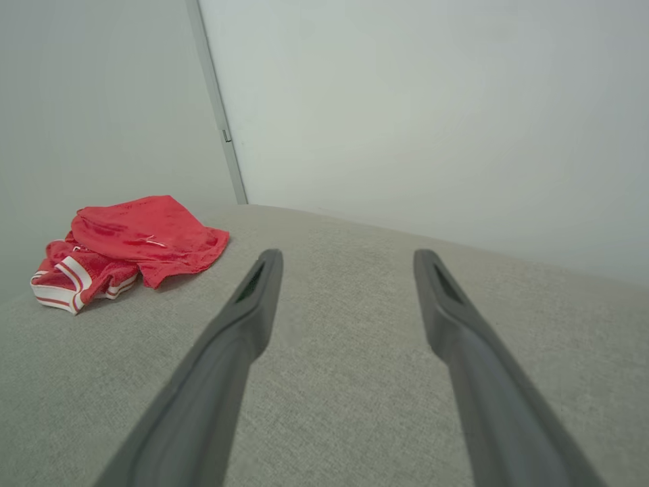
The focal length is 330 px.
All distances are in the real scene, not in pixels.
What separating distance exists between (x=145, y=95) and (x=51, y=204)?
0.294 metres

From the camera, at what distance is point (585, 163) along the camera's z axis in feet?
1.405

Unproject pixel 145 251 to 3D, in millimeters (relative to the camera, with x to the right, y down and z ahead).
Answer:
(-220, 10, 414)

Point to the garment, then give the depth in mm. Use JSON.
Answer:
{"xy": [128, 247], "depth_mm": 421}

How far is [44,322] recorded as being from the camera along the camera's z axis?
37.6 centimetres

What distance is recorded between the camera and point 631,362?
0.222 meters

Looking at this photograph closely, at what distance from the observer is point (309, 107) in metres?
0.699

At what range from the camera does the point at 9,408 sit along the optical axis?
27.9 cm

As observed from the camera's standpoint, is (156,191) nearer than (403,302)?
No

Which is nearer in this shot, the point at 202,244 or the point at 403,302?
the point at 403,302

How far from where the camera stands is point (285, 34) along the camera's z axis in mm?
664

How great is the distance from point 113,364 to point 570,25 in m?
0.634

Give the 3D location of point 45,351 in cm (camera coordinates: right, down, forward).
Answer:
(-27.6, 10.7, 33.2)

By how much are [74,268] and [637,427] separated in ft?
1.797

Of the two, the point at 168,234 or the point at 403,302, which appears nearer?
the point at 403,302

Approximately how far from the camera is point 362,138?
2.128ft

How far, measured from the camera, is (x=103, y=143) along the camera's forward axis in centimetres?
68.5

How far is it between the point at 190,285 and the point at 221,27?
0.673 m
